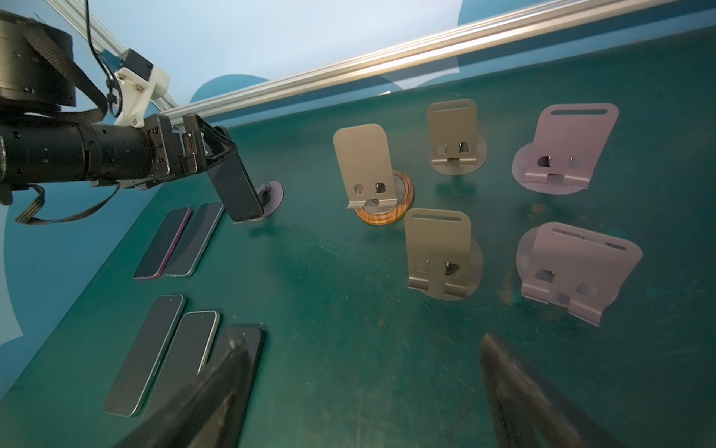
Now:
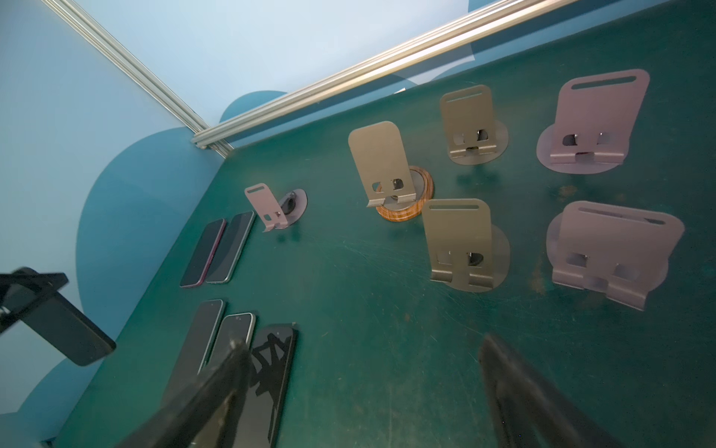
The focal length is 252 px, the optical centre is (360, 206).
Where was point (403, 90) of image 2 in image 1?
[388, 92]
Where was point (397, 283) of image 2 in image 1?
[373, 287]
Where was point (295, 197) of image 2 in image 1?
[270, 189]
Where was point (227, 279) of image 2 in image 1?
[190, 273]
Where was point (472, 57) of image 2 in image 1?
[457, 69]
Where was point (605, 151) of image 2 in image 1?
[574, 174]
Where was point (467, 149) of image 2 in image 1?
[448, 159]
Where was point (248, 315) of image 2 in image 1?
[212, 313]
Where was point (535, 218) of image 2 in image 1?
[508, 233]
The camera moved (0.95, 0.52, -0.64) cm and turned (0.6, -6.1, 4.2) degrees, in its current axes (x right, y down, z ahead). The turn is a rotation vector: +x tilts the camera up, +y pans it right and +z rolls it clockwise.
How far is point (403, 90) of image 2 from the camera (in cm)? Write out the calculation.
Match in image 1: (388, 92)
Lens distortion: small, but non-square pixels can throw off triangulation
Depth by eye: about 53.9 cm
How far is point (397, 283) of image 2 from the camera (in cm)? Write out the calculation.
Match in image 1: (373, 287)
Lens distortion: small
Corrected for the turn = (373, 287) rotated by (-0.6, 6.1, -4.2) degrees = (406, 289)
Disparity in x = 406 - 397 = 9 px, too small to triangulate
Depth by eye: about 31.4 cm
